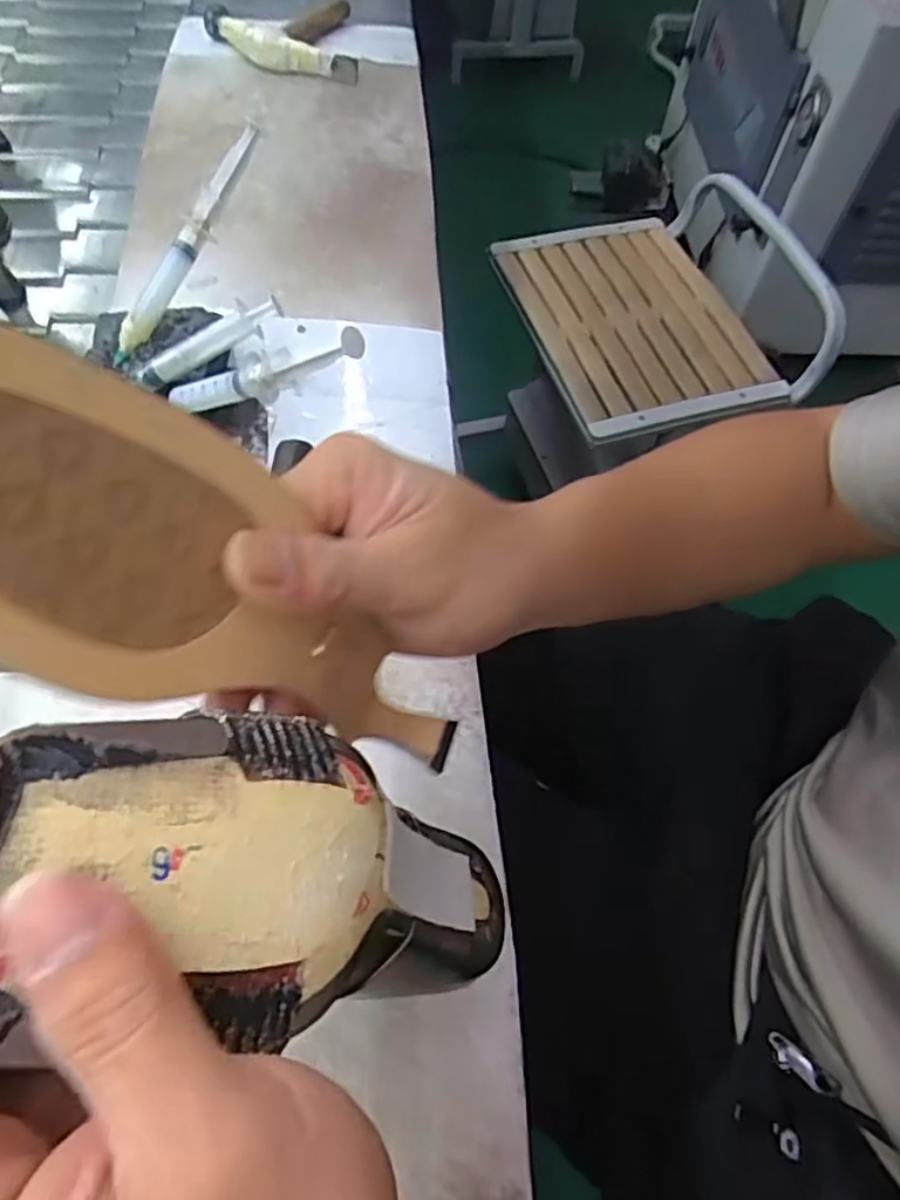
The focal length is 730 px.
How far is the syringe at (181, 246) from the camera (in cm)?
47.1
